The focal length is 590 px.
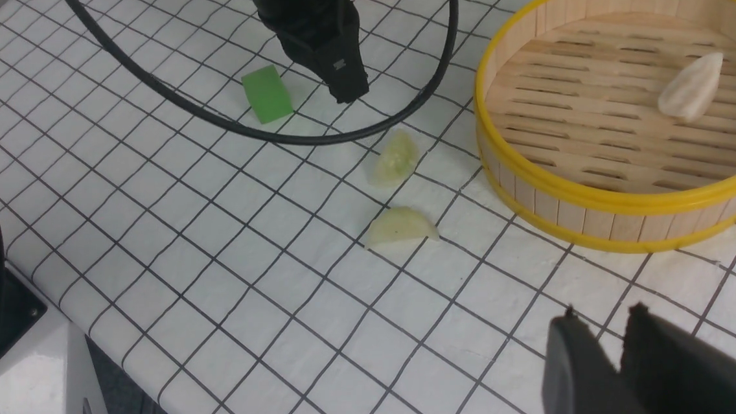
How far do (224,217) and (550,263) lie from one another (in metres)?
0.28

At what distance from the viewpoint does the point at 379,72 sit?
585 millimetres

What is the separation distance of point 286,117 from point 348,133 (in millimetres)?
83

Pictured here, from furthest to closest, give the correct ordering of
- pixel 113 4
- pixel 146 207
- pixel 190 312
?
pixel 113 4 → pixel 146 207 → pixel 190 312

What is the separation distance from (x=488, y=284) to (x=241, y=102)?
32.5 centimetres

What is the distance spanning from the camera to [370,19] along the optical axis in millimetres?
632

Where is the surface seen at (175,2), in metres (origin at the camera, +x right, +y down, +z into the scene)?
(-0.238, -0.253, 0.739)

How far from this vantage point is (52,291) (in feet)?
1.75

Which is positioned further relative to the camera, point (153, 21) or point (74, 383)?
point (153, 21)

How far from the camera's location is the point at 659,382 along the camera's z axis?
0.09 m

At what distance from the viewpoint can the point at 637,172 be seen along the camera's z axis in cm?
42.4

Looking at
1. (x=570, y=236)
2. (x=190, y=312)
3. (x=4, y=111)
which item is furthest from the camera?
(x=4, y=111)

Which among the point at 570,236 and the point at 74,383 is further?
the point at 74,383

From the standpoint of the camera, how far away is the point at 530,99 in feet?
1.58

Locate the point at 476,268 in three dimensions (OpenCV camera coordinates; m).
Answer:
(0.083, 0.047, 0.445)

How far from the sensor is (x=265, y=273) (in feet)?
1.61

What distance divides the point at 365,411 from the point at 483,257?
0.14 metres

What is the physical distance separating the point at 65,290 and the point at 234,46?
31.1 cm

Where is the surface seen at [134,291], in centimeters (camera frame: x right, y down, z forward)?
(-20.2, 7.4, 51.2)

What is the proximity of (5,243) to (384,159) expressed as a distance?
383 mm

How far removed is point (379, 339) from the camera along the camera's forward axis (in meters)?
0.43

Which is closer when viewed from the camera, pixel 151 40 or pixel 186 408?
pixel 186 408

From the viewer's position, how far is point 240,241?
0.51 meters
